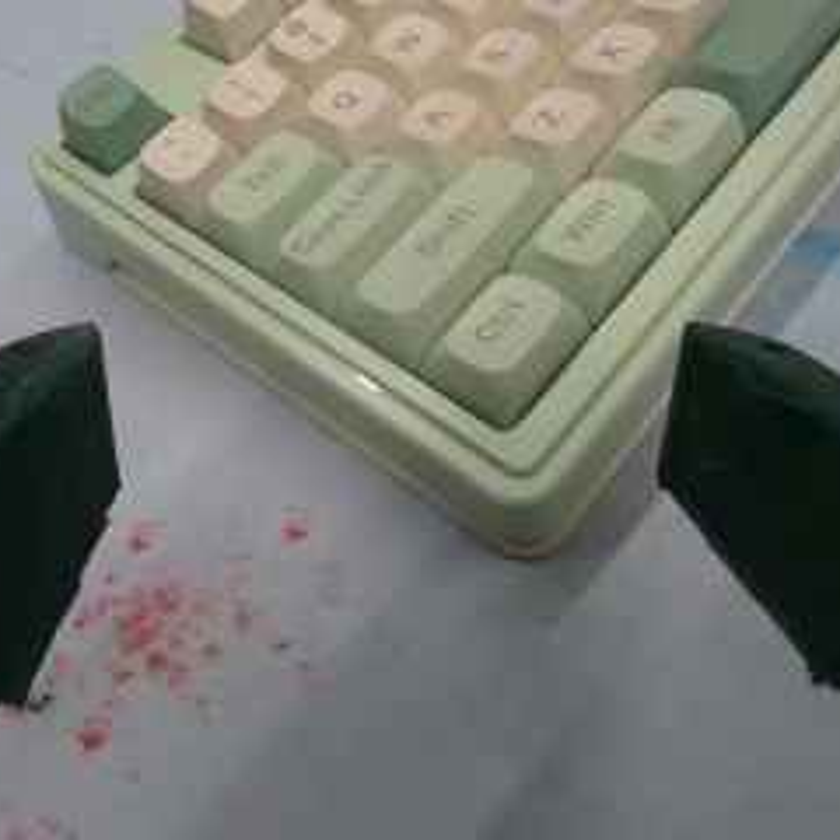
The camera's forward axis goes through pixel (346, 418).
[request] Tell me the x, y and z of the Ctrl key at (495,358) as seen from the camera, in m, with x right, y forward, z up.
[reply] (0.022, 0.114, 0.009)
